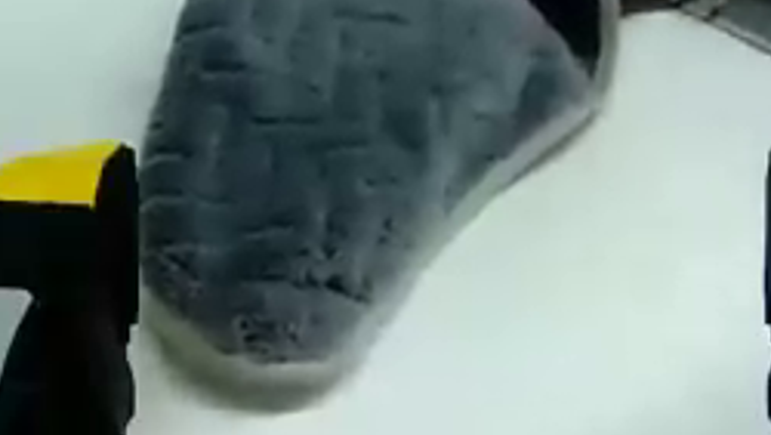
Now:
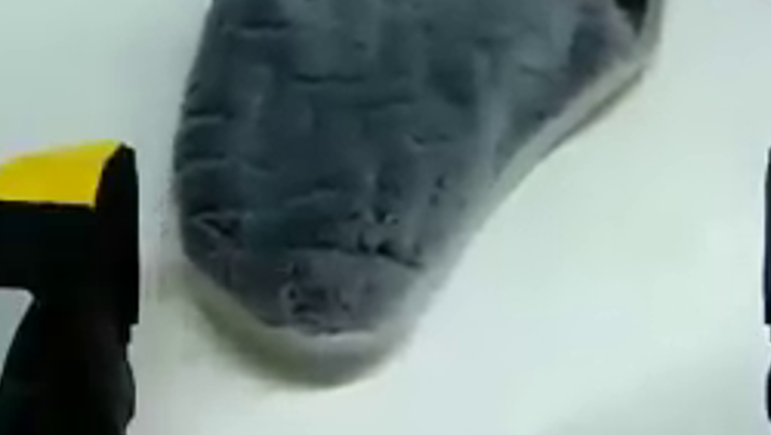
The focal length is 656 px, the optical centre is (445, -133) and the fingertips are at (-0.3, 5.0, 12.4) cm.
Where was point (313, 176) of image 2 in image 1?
[267, 212]
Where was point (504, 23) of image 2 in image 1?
[459, 69]
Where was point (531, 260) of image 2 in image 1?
[482, 297]
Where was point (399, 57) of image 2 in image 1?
[353, 101]
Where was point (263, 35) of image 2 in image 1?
[222, 77]
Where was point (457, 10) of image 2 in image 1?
[412, 56]
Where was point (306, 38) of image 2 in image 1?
[263, 81]
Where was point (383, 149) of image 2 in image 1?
[335, 190]
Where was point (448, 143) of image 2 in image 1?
[397, 186]
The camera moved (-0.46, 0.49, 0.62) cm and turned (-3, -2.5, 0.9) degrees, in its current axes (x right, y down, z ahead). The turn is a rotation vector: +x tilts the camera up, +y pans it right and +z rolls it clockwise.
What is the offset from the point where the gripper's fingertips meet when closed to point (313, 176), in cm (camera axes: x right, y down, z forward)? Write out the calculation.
Same point in image 1: (267, 212)
Lens distortion: too large to triangulate
Estimated depth ≈ 12.6 cm
Right of the camera ≈ -2.8 cm
Down from the camera ≈ 6.5 cm
Offset = (right, down, depth) - fingertips = (-2.8, 6.5, 12.6) - (-0.3, 5.0, 12.4) = (-2.5, 1.5, 0.2) cm
Is that point where the fingertips would close? maybe
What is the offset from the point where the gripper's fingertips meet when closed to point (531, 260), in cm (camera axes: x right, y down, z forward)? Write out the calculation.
Same point in image 1: (482, 297)
Lens distortion: too large to triangulate
Estimated depth ≈ 15.1 cm
Right of the camera ≈ 2.3 cm
Down from the camera ≈ 10.5 cm
Offset = (right, down, depth) - fingertips = (2.3, 10.5, 15.1) - (-0.3, 5.0, 12.4) = (2.6, 5.5, 2.7) cm
Is that point where the fingertips would close? no
